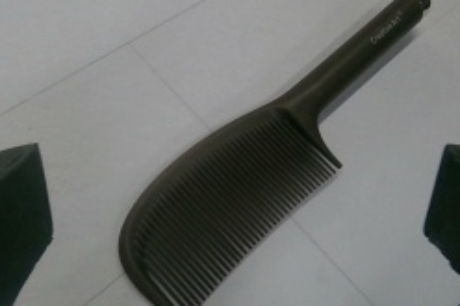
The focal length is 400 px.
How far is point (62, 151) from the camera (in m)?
0.18
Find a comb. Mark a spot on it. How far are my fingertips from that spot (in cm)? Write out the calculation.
Where the fingertips would meet: pixel (231, 181), depth ≈ 10.8 cm
Comb: pixel (229, 210), depth ≈ 18.0 cm
Ahead = object depth − fingertip depth = 18.0 − 10.8 = 7.2 cm
Right of the fingertips ≈ 0.2 cm
Down from the fingertips ≈ 1.0 cm
Total distance = √(ahead² + right² + down²) = √(7.2² + 0.2² + 1.0²) = 7.3 cm
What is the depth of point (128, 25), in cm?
21.1
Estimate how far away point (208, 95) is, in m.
0.20
